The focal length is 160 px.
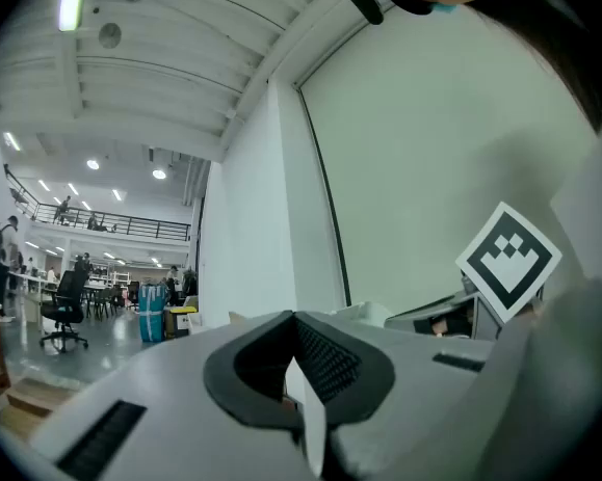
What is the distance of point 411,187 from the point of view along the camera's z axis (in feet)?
1.459

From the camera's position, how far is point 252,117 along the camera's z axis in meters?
1.222

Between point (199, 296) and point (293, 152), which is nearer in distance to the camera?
point (293, 152)

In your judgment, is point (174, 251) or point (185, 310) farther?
point (174, 251)

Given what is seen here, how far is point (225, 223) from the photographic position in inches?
50.26

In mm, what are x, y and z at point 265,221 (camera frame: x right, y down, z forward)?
(-162, -86, 702)

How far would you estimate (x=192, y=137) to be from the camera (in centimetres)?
143.4

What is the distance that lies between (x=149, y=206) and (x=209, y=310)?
7111 millimetres

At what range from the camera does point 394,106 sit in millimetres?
477

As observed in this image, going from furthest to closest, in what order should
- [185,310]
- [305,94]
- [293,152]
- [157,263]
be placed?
[157,263]
[185,310]
[305,94]
[293,152]

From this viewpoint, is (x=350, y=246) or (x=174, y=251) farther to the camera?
(x=174, y=251)

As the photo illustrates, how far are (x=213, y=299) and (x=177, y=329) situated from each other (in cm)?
128.5

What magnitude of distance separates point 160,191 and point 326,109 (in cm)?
819.6

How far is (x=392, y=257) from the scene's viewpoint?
0.473 m

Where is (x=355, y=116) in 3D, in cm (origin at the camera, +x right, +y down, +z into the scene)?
(26.7, -59.6, 61.9)

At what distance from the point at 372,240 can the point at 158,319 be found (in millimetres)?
3113

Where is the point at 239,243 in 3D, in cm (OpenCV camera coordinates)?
(-37.6, 2.0, 91.8)

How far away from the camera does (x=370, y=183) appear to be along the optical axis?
55.2cm

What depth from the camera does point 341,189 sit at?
2.120ft

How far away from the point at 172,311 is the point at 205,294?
82.7cm

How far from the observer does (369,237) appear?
1.769 ft

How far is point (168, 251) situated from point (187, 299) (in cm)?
459.4

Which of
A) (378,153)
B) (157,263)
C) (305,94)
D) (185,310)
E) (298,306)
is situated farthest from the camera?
(157,263)
